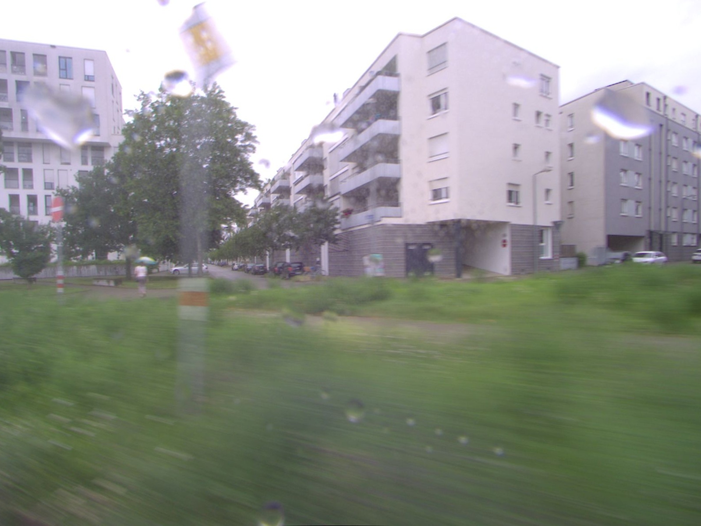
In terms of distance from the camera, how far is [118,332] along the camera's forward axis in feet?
15.4

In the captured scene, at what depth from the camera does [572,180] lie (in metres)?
44.1

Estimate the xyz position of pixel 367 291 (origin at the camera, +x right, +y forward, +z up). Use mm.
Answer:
(449, 11429, -731)

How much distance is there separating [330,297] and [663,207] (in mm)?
51966

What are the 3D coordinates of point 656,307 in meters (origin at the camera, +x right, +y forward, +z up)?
(5.42, 7.84, -0.77)

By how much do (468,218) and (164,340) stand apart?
25487 millimetres

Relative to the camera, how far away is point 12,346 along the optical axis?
13.9 feet

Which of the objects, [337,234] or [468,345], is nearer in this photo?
[468,345]

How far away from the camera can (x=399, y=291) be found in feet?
42.2

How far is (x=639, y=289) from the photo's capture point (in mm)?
9673

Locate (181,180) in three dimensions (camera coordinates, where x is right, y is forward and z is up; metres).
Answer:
(-13.18, 33.06, 6.13)

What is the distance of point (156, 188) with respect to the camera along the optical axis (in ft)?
112

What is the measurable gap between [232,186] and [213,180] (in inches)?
71.1

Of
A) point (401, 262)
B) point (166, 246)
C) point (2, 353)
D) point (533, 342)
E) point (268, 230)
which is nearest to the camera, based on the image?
point (533, 342)

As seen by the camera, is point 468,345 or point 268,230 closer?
point 468,345

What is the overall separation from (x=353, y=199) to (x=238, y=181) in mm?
9804

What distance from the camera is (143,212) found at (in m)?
34.5

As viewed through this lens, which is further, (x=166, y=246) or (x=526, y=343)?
(x=166, y=246)

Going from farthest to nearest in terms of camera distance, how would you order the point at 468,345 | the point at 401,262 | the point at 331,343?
the point at 401,262, the point at 331,343, the point at 468,345

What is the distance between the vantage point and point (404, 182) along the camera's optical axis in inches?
1146

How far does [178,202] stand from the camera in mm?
33772

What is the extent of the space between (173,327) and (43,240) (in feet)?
83.7

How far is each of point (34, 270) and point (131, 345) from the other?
26274 millimetres
